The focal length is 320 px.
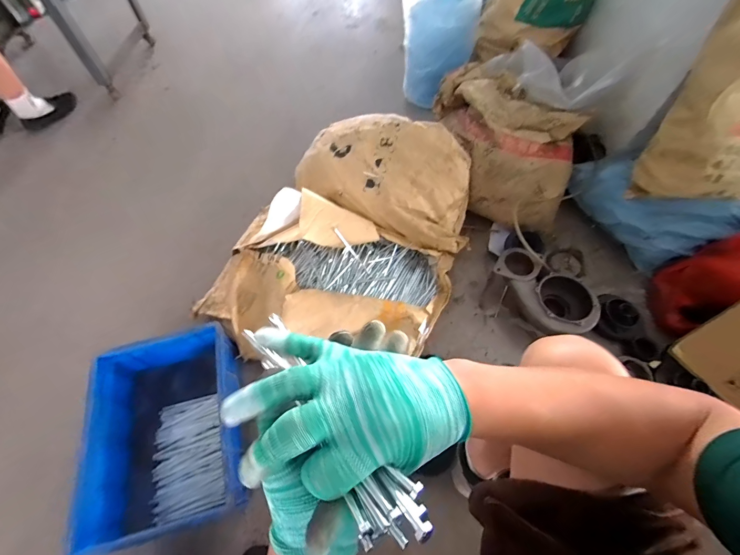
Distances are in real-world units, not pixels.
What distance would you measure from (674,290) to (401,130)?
0.842 meters

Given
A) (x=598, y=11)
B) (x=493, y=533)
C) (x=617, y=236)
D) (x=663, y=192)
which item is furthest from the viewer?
(x=598, y=11)

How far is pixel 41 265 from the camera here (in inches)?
37.84

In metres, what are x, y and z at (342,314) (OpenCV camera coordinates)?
(-0.070, 0.093, 0.814)

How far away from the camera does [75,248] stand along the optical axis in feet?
3.362

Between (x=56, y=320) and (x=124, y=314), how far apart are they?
0.166 metres

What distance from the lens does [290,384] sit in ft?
0.709

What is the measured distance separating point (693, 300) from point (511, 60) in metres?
0.852

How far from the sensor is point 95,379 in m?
0.730

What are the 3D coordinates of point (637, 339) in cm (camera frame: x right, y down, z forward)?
(69.3, 16.2, 83.7)

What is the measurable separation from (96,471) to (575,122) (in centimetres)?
146.3

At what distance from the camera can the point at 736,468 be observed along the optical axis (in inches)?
9.09

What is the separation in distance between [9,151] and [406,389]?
1.982m

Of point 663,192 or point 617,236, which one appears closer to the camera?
point 663,192

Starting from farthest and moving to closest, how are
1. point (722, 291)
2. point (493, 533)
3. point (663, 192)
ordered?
point (663, 192) → point (722, 291) → point (493, 533)

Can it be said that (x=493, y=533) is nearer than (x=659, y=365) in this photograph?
Yes

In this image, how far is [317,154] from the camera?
1.022m

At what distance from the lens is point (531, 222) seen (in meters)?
1.000

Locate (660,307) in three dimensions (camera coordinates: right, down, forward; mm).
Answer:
(794, 81, 881)

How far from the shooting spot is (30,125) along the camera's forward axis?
4.518 ft

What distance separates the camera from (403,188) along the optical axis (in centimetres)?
91.8

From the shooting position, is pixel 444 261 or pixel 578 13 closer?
pixel 444 261

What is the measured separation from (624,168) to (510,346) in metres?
0.631
